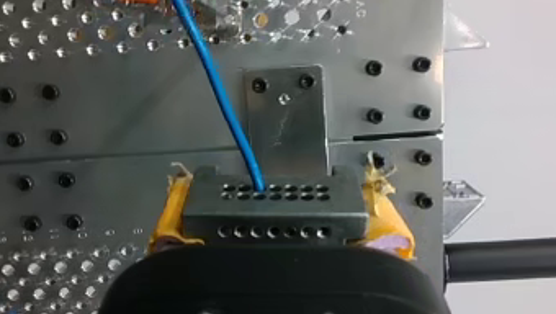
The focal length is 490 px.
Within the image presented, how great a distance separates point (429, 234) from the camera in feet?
1.168

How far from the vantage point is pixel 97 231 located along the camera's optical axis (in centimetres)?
35.0

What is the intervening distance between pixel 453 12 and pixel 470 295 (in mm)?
213

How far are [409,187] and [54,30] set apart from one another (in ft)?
0.860

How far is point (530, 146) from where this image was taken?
36.4 cm

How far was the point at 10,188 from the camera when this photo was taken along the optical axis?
348 millimetres

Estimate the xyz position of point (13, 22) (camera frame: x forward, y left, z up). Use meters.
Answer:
(0.326, 0.173, 0.088)

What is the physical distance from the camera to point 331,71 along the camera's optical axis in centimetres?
33.5

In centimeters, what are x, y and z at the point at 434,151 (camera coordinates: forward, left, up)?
(34.2, -10.8, 0.4)

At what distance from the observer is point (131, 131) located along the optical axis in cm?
33.6

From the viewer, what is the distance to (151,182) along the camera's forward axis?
0.342 meters

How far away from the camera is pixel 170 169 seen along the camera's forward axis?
340 mm

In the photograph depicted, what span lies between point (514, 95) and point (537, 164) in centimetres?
5.8

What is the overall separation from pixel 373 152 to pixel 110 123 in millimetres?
182

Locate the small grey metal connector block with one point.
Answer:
[272, 210]
